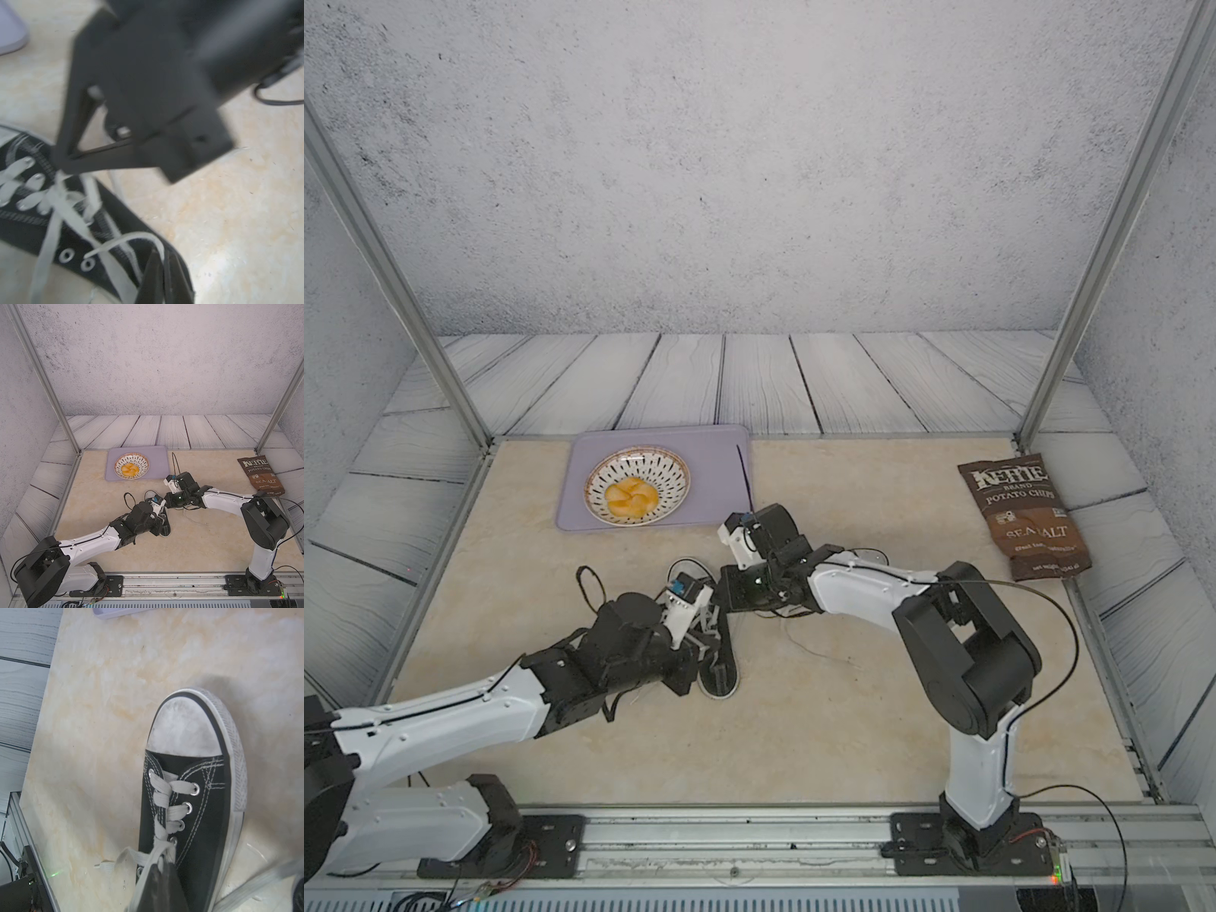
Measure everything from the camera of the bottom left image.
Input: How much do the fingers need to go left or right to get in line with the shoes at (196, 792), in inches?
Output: right: 0.9
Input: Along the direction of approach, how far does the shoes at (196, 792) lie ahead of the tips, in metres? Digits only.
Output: 0.041
